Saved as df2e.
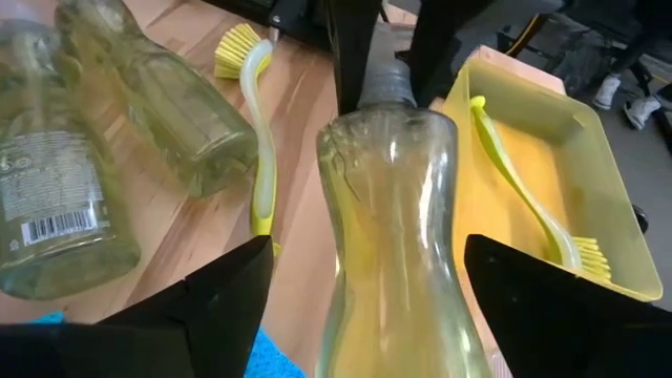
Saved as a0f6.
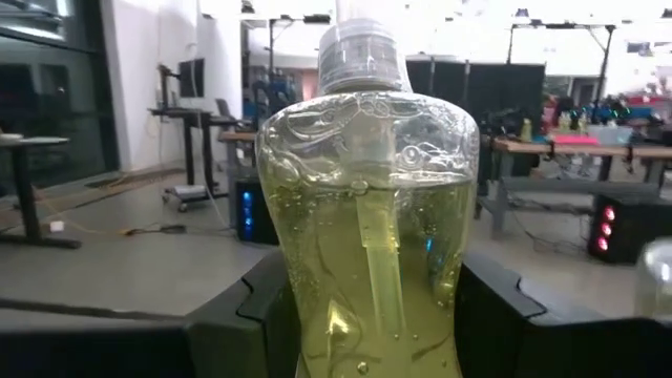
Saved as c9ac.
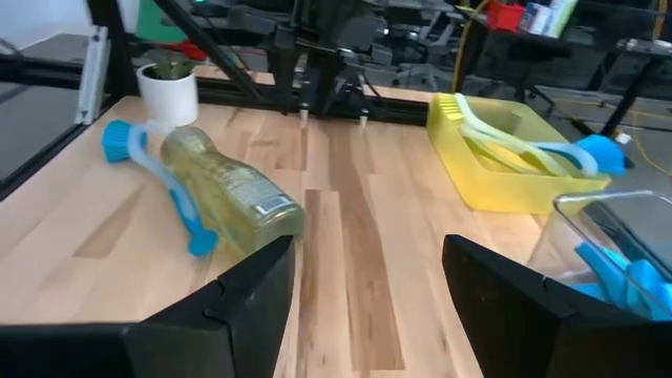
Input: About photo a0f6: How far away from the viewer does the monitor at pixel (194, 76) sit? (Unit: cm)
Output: About 302.1 centimeters.
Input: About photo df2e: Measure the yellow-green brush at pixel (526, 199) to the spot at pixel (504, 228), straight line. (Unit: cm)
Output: Looks like 4.2 centimeters.
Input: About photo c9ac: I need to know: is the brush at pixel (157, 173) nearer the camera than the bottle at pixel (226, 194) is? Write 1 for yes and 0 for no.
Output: 0
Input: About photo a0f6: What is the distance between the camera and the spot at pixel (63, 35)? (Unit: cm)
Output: The depth is 378.8 centimeters.
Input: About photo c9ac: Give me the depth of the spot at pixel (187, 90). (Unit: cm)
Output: That's 50.1 centimeters.
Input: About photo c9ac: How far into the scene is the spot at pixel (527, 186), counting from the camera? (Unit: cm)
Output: 43.1 centimeters from the camera.
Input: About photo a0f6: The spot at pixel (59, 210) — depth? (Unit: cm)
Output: It's 324.3 centimeters away.
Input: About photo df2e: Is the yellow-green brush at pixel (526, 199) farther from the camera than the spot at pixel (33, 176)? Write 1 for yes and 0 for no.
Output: 1
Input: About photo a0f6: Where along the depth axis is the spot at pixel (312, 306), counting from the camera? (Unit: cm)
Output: 7.3 centimeters, roughly.
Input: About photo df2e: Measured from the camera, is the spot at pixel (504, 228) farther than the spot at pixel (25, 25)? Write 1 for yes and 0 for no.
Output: 1
